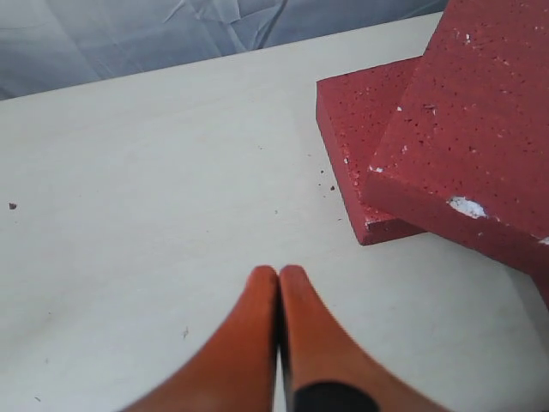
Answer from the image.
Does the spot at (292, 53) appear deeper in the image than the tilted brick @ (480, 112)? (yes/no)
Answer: yes
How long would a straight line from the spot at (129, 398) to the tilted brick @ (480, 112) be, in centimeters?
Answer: Approximately 27.5 cm.
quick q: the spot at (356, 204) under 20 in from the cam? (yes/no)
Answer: yes
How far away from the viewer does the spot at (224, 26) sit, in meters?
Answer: I'd say 0.421 m.
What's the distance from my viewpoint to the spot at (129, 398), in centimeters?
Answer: 27.4 cm.
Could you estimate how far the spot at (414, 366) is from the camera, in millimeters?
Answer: Approximately 271 mm.
